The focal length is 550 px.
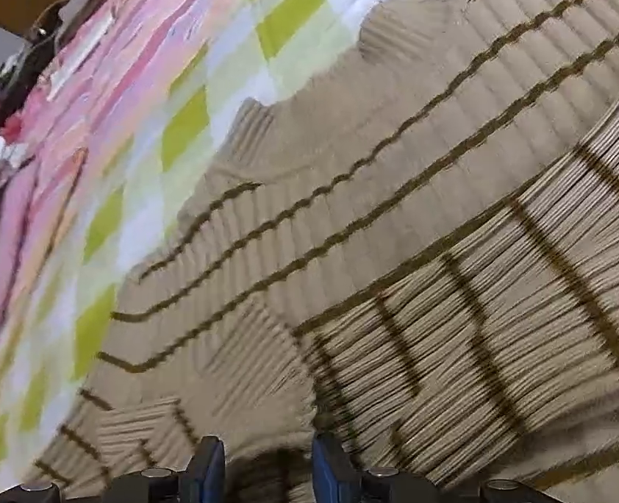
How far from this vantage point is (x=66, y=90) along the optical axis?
3.067ft

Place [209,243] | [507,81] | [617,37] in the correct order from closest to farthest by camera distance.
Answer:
[617,37] → [507,81] → [209,243]

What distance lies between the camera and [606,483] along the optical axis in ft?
0.365

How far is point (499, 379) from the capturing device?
129 millimetres

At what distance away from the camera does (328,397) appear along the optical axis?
18.0 cm

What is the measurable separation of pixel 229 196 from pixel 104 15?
95.4cm

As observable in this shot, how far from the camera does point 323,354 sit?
192 mm

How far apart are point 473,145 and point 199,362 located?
14.9cm

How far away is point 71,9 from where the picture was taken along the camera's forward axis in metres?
1.309

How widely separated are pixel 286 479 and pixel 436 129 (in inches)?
5.22

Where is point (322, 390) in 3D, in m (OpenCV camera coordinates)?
(0.005, 0.047, 0.183)

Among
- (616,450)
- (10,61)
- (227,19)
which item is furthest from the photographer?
(10,61)

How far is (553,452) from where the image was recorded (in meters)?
0.124

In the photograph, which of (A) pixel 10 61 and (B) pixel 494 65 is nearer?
(B) pixel 494 65

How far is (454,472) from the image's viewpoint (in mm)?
127

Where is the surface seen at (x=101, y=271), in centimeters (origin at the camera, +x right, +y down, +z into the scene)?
(-15.8, 1.3, 39.7)

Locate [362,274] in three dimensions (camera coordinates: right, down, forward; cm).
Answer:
(1.9, 0.8, 19.5)

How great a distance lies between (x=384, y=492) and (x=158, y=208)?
311 millimetres

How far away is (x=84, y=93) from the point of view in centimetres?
82.1

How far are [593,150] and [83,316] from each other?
36.1 centimetres

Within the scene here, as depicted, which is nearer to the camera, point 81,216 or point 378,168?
point 378,168

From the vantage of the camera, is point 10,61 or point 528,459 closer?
point 528,459

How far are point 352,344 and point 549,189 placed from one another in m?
0.083
